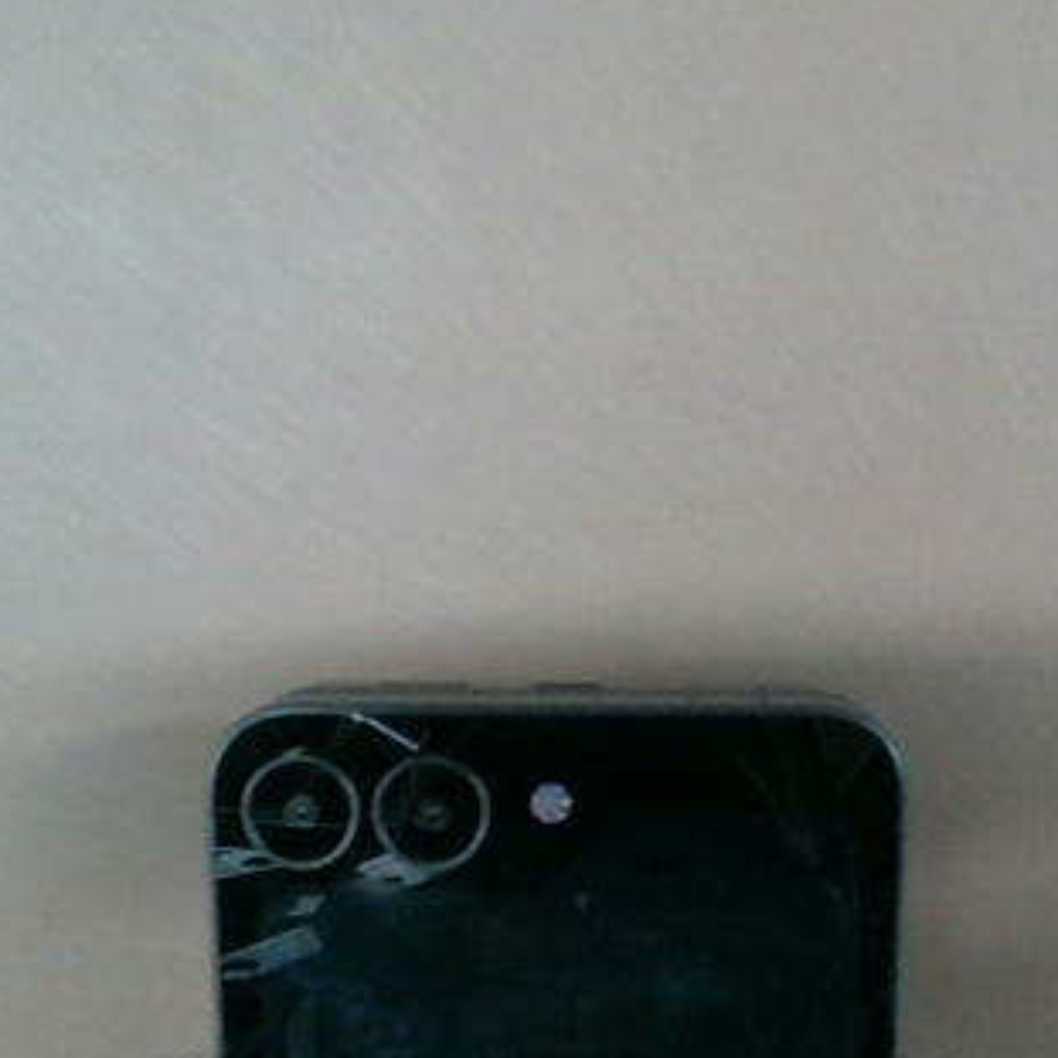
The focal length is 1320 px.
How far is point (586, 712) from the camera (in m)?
0.140
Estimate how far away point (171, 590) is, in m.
0.172
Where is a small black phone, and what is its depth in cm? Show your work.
Location: (556, 950)
Edges: (222, 1054), (893, 1054)
Apparent size = 893 - 222 = 671 px
Actual size ≈ 7.2 cm
Distance = focal length · actual size / apparent size = 1320 · 7.2 / 671 = 14.2 cm
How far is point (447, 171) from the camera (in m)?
0.173
